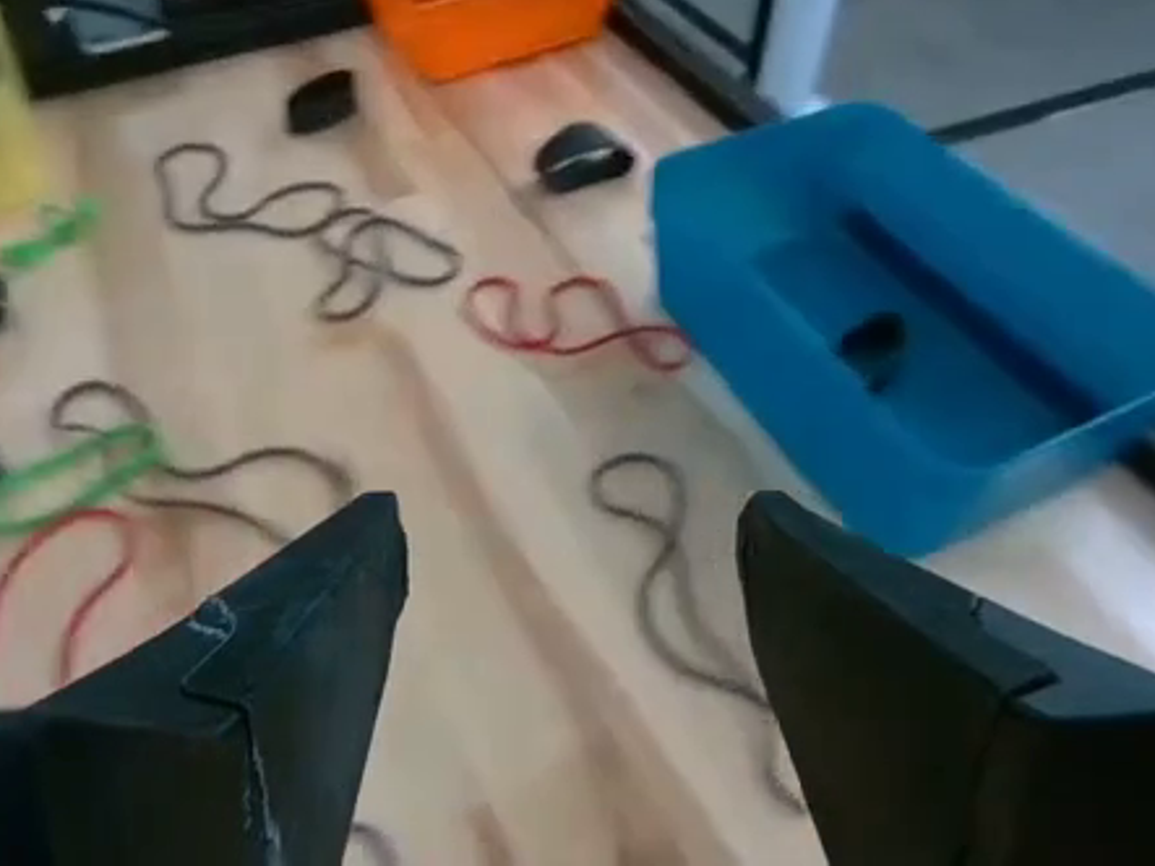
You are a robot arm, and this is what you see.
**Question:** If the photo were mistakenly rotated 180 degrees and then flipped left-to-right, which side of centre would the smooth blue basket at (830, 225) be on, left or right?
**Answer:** right

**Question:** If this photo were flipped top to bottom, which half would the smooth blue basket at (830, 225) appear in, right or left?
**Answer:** right

